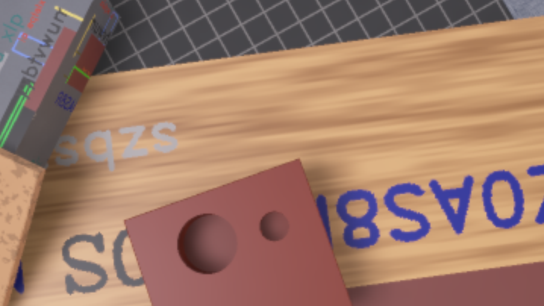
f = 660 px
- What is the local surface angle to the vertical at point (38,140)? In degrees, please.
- 0°
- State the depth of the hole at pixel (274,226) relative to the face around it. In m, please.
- 0.008 m
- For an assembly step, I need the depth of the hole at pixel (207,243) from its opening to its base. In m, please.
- 0.016 m
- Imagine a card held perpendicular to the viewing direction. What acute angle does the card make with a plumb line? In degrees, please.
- 83°
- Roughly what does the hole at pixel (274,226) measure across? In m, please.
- 0.012 m
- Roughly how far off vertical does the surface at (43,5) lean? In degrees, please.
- 90°
